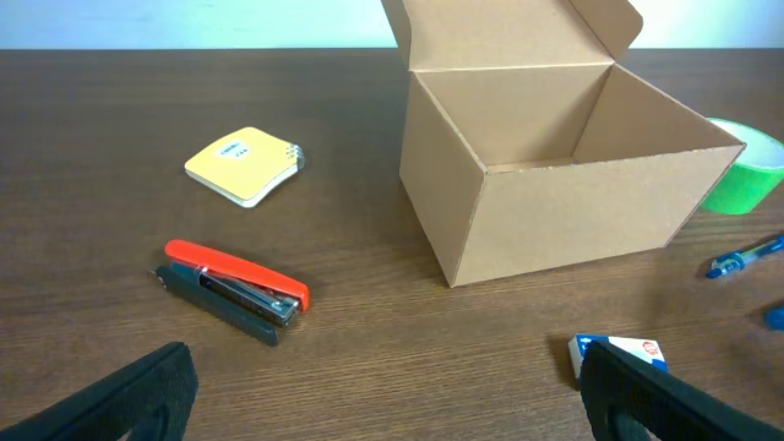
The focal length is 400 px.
An instruction says 'move ___ from the tape roll to reach the red stapler' in the camera's view. Which word would make it wrong, left or right? Format: JSON
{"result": "right"}
Which of the tape roll or the red stapler does not have the other one to its right, from the camera's view? Format: JSON
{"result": "the tape roll"}
Pushing a blind up over this picture from the bottom, which disappears first: the red stapler or the tape roll? Format: JSON
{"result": "the red stapler"}
